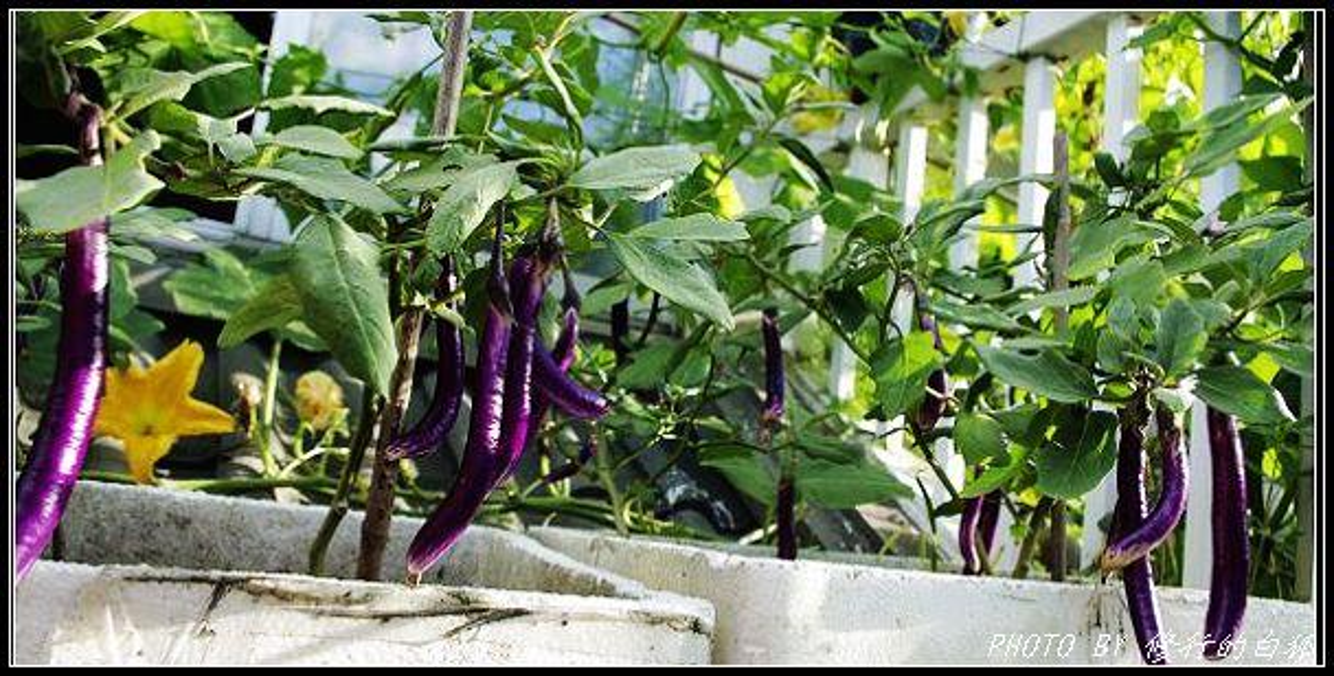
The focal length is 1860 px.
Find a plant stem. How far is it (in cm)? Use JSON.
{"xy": [407, 328], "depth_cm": 144.5}
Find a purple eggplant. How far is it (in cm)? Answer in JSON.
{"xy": [71, 376], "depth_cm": 115.3}
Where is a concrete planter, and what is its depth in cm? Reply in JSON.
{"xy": [920, 609], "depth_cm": 160.6}
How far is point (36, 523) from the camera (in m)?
1.136
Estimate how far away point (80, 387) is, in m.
1.153
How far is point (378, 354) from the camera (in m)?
1.163
